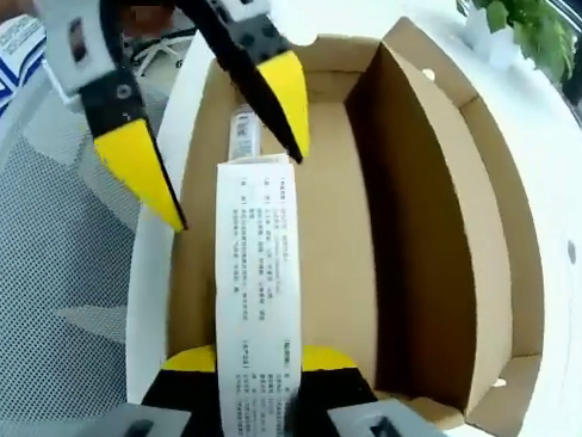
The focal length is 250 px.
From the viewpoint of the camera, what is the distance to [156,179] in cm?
8.0

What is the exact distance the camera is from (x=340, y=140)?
0.795 ft

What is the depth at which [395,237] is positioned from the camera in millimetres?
189

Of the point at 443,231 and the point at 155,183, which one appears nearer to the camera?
the point at 155,183

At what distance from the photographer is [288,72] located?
0.308 feet

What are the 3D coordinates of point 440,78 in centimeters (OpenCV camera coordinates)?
(17.6, -16.1, 21.7)

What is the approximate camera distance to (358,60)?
0.675 ft

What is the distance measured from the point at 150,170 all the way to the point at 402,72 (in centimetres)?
19.5

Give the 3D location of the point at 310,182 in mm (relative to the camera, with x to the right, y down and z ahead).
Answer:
(18, -33, 223)

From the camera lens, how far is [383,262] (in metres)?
0.194

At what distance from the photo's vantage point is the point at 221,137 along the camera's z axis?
0.192m

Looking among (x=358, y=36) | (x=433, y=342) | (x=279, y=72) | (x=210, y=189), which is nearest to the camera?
(x=279, y=72)

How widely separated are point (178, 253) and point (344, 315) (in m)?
0.131

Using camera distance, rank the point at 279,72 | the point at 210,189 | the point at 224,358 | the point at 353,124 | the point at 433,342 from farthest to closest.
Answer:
the point at 353,124 > the point at 210,189 > the point at 433,342 > the point at 279,72 > the point at 224,358

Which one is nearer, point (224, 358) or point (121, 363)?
point (224, 358)

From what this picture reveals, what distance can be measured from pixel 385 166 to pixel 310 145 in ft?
0.250

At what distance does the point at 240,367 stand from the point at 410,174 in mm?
167

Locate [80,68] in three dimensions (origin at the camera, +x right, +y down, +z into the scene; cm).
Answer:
(-7.1, -5.6, 5.3)

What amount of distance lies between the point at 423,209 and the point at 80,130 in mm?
315

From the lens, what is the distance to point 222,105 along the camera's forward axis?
0.195 meters

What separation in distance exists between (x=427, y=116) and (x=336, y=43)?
11.2cm

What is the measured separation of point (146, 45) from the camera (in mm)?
1399

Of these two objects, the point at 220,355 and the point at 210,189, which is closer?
the point at 220,355
